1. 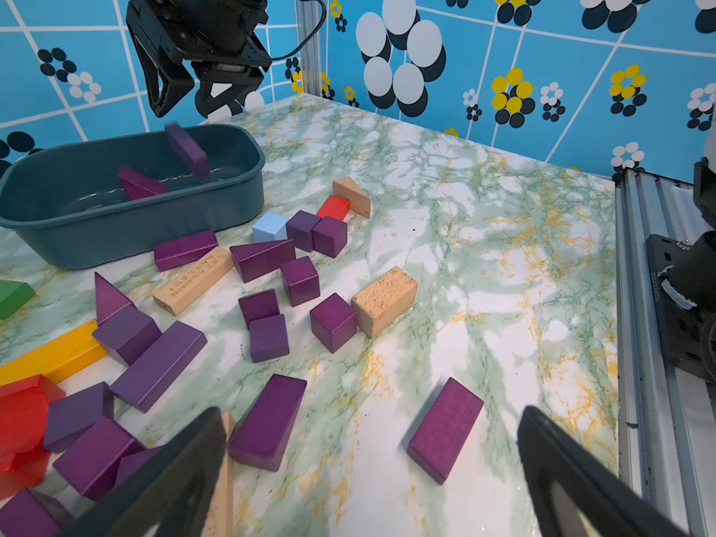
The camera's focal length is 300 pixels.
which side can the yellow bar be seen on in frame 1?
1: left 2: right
1: left
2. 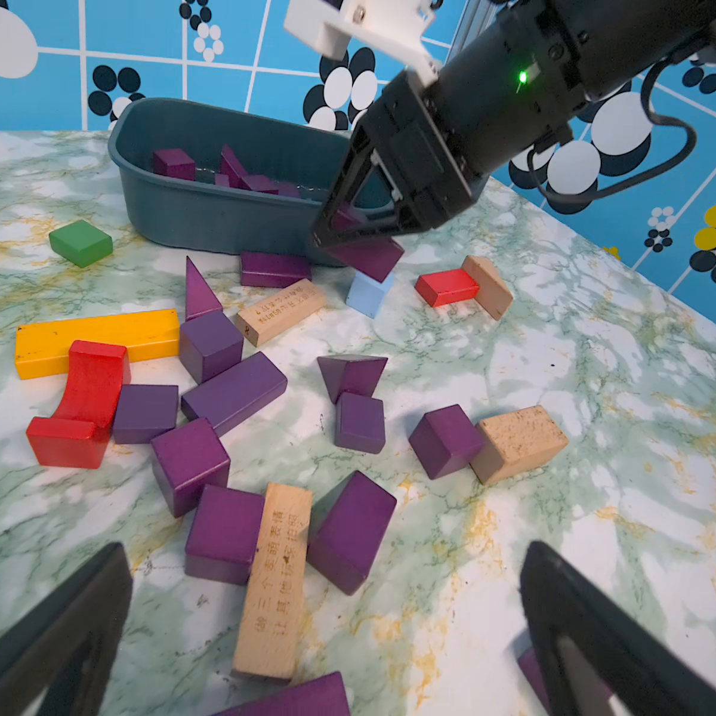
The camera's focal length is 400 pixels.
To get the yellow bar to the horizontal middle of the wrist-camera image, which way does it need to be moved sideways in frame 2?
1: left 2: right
2: right
